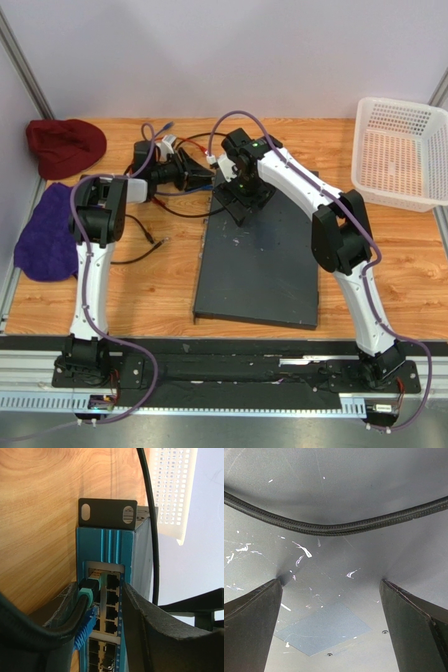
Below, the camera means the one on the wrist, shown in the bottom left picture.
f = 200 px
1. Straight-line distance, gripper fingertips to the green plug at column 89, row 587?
about 14 mm
